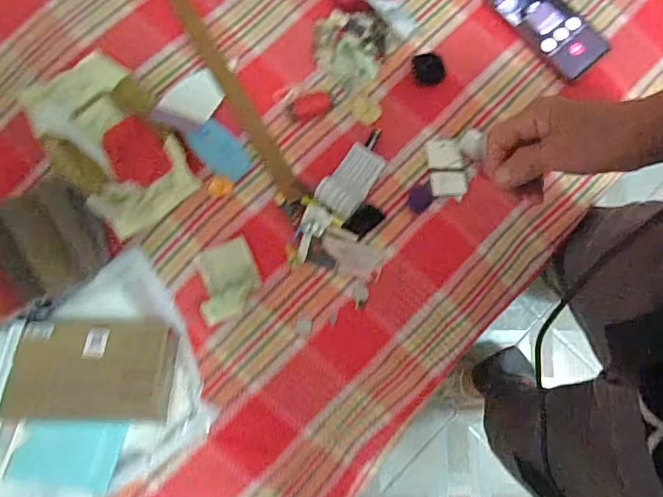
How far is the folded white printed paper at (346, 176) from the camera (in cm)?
58.8
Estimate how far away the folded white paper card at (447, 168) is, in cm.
60.6
